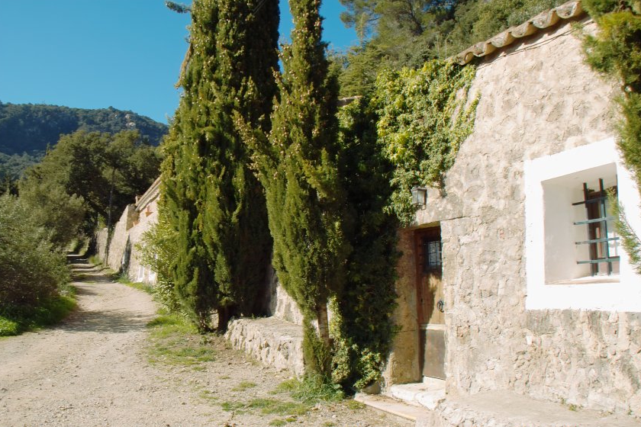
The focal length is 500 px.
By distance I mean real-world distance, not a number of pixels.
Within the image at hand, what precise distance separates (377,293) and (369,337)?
595 mm

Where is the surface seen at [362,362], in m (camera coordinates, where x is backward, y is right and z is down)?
(-6.57, 0.55, 1.95)

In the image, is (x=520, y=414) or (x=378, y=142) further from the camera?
(x=378, y=142)

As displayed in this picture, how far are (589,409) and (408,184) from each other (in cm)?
311

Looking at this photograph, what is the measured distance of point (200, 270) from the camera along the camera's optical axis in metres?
9.74

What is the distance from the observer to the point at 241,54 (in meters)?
9.93

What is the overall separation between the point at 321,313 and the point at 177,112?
651cm

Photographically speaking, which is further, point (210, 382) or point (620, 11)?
point (210, 382)

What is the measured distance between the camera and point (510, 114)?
16.8ft

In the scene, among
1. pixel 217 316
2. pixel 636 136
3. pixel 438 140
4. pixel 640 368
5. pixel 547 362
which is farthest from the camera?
pixel 217 316

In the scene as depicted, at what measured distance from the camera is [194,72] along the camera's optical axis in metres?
10.3

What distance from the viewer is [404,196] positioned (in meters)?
6.26

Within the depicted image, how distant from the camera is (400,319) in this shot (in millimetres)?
6378

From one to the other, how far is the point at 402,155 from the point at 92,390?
5301mm

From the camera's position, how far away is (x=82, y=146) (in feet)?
122

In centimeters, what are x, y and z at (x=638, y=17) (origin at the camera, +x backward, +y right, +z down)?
(-311, 197, -121)

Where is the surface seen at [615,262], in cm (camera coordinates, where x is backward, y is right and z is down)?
(-450, 264, 44)

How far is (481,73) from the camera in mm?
5590

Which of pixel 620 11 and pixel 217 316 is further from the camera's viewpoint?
pixel 217 316

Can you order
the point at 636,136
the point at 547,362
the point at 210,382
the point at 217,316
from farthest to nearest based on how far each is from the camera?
the point at 217,316
the point at 210,382
the point at 547,362
the point at 636,136

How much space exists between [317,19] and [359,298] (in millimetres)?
3805

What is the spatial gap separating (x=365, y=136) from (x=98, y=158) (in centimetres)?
3574

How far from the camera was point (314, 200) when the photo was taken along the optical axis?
6.44 metres
